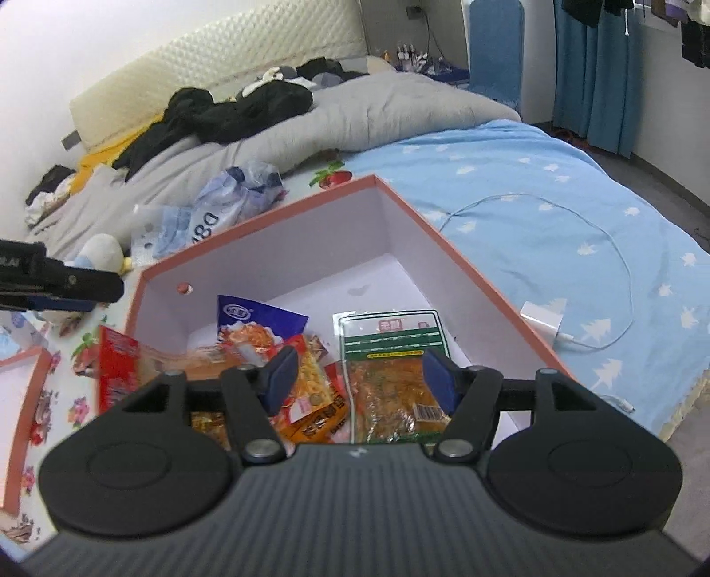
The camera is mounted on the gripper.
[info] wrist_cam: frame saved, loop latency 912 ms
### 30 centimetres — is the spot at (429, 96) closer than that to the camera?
no

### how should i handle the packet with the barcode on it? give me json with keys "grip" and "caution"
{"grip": "pinch it gently by an edge", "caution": "don't squeeze hard, the wrapper could tear or the contents could get crushed"}

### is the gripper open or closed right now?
the gripper is open, with its two fingers spread apart.

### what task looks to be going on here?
it looks like packets are being picked from or placed into a box on a bed.

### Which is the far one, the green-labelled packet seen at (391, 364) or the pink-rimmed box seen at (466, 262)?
the green-labelled packet

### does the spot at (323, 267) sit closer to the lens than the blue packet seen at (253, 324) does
no

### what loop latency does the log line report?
the log line reports a loop latency of 912 ms.

